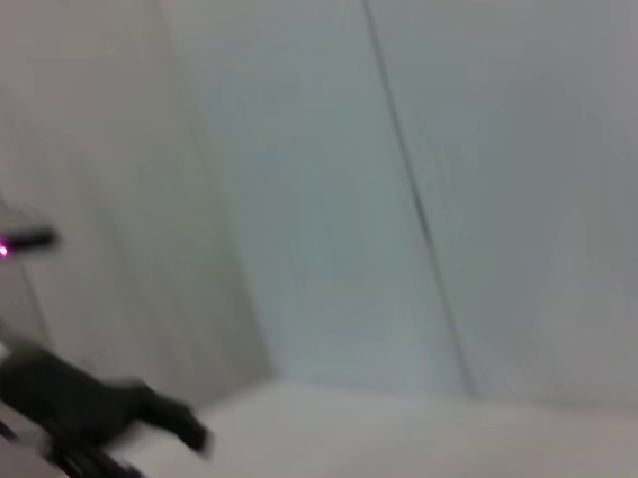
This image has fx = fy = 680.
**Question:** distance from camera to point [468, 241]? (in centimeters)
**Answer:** approx. 68.3 cm

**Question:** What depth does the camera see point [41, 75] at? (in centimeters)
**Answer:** approx. 162.9 cm

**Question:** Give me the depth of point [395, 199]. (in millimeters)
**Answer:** approx. 751 mm

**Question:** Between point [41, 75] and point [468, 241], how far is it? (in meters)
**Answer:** approx. 1.300 m

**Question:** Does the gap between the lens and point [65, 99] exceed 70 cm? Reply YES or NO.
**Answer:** YES

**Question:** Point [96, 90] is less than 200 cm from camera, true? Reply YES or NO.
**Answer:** YES

